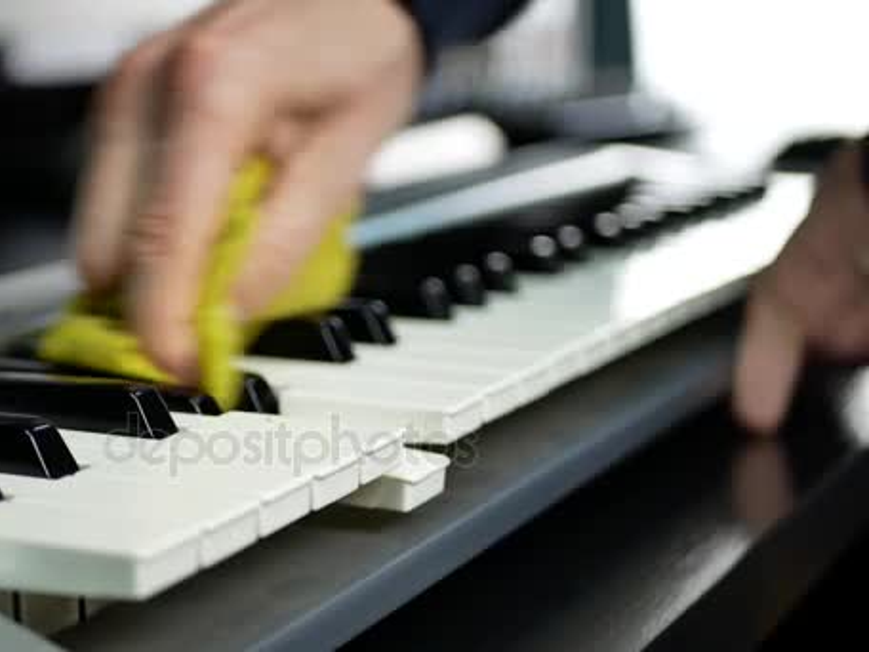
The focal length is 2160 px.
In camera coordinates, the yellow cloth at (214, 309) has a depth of 56.1cm.
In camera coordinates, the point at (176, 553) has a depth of 41.4cm.
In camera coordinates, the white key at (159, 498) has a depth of 43.8cm.
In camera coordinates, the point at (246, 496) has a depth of 43.9cm.
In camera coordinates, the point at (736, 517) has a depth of 59.9cm.
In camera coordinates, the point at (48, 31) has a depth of 75.6cm.
